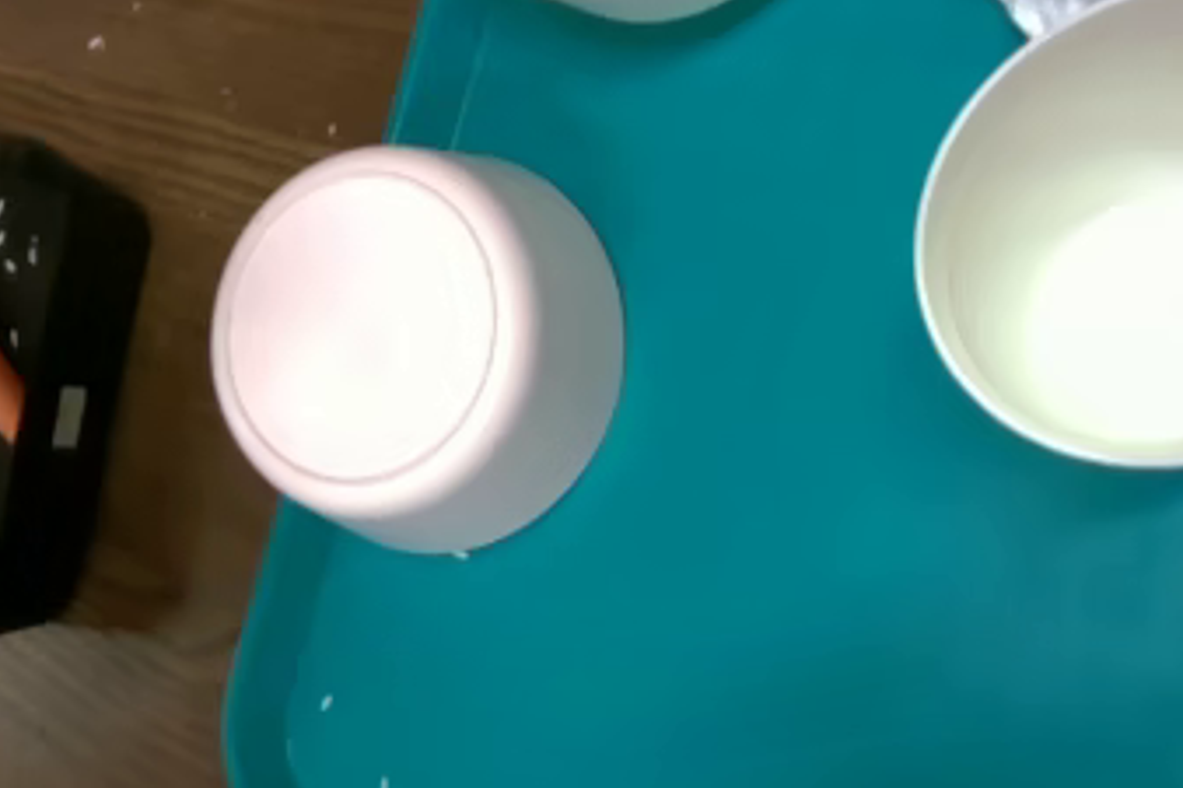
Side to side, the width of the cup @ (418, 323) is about 111 mm.
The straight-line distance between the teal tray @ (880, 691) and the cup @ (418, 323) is 147 mm.
